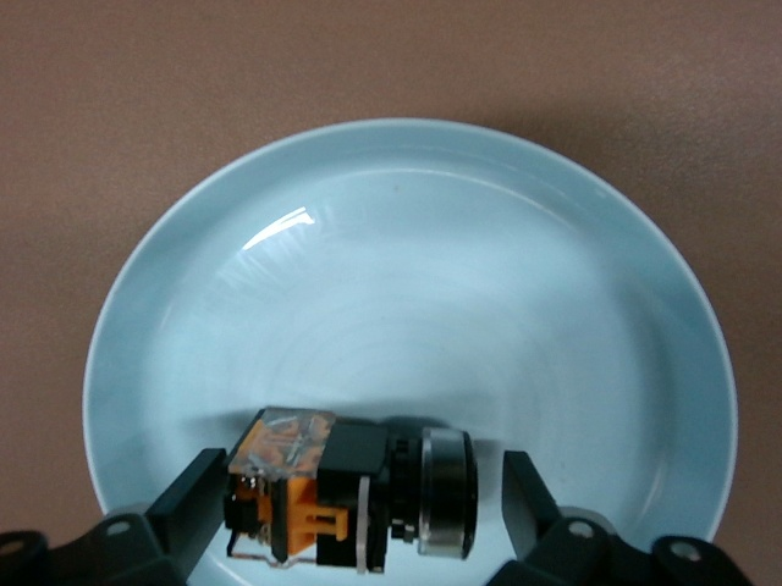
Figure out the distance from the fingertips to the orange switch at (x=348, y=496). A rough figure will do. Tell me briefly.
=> That's about 5 centimeters.
